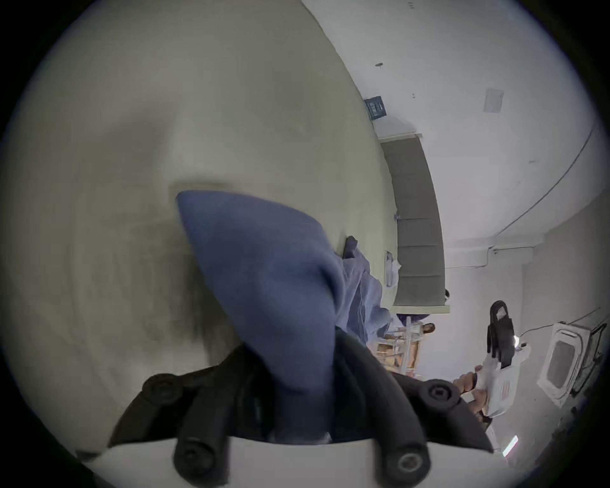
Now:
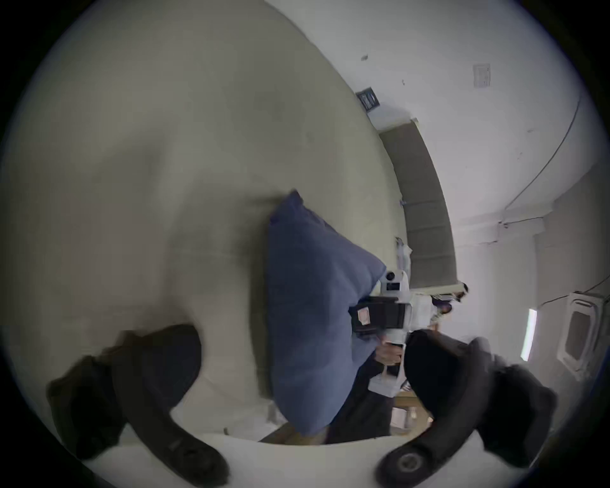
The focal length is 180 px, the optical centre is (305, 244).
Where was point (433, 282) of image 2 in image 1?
[419, 301]
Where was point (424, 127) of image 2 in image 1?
[427, 144]
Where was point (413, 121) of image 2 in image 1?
[417, 136]
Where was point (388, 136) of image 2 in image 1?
[390, 147]
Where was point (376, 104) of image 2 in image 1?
[383, 114]
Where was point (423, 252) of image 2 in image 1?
[412, 269]
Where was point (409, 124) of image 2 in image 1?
[413, 138]
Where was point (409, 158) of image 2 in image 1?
[409, 173]
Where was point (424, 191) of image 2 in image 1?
[420, 208]
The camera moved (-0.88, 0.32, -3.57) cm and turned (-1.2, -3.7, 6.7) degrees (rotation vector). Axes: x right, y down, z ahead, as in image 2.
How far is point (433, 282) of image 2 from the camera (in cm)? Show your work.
Same point in image 1: (419, 301)
Lens distortion: too large to triangulate
Depth by eye ≈ 81.5 cm
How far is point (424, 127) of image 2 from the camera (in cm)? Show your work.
Same point in image 1: (427, 144)
Lens distortion: too large to triangulate
Depth by eye ≈ 105.0 cm
